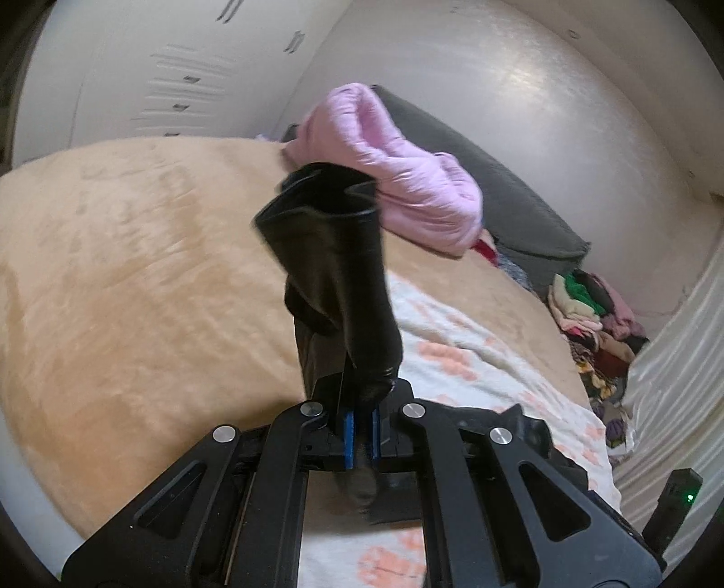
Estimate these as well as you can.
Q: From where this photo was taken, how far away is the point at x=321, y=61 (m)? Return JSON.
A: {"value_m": 1.829}
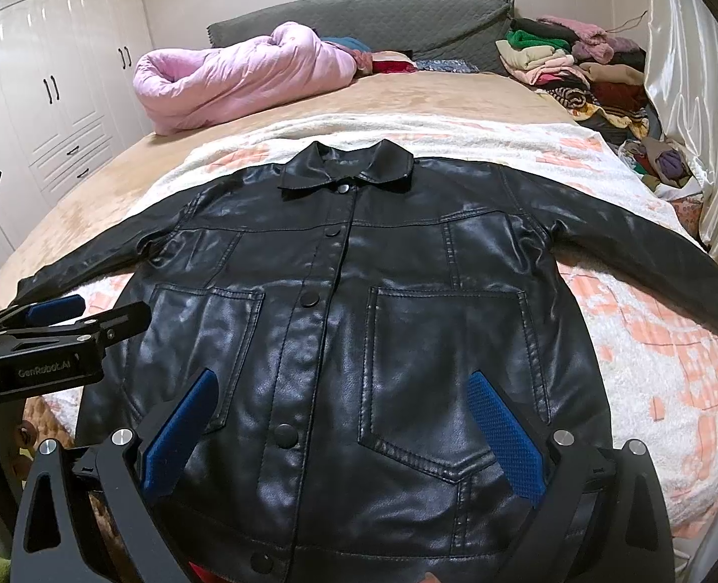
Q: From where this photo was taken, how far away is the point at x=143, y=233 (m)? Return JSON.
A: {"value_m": 0.342}
